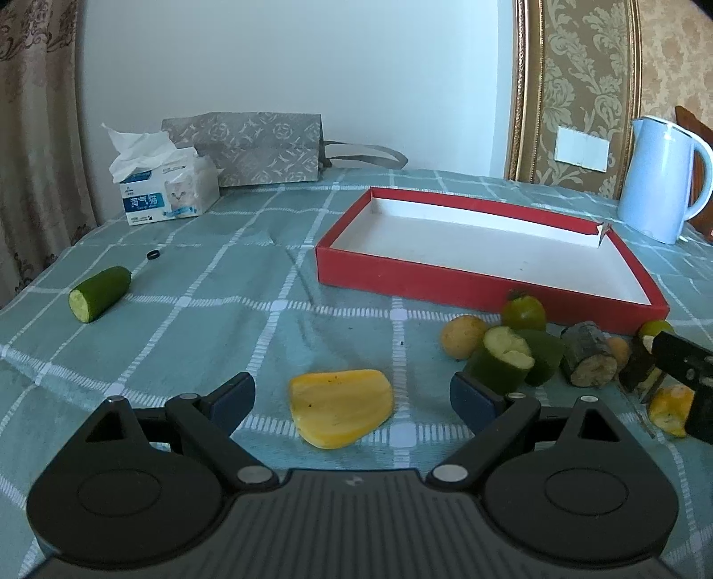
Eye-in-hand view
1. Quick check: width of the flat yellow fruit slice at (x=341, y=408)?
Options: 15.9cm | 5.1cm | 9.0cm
5.1cm
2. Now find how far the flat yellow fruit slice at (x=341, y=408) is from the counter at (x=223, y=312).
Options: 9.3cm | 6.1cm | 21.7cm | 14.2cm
14.2cm
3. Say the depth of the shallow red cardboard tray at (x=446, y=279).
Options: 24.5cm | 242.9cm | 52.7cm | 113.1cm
24.5cm
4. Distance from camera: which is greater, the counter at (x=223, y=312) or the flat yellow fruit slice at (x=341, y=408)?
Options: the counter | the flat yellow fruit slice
the counter
